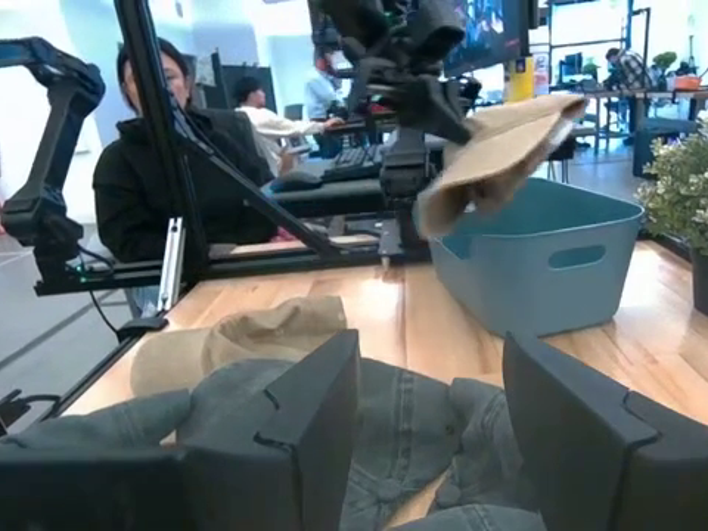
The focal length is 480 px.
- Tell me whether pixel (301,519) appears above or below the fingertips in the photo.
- Pixel (301,519) appears below the fingertips in the photo.
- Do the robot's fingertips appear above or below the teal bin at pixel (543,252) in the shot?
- The robot's fingertips appear below the teal bin at pixel (543,252) in the shot.
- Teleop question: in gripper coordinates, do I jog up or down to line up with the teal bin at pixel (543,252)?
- To aim directly at the teal bin at pixel (543,252), the end effector must shift, in its own frame, down.
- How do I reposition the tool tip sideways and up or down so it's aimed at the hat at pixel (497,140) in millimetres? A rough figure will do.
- Approximately 84 mm to the right and 11 mm up.
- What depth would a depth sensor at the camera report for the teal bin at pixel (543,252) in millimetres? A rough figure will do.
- Around 450 mm.
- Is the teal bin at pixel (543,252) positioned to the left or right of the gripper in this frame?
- For the teal bin at pixel (543,252), it's right.
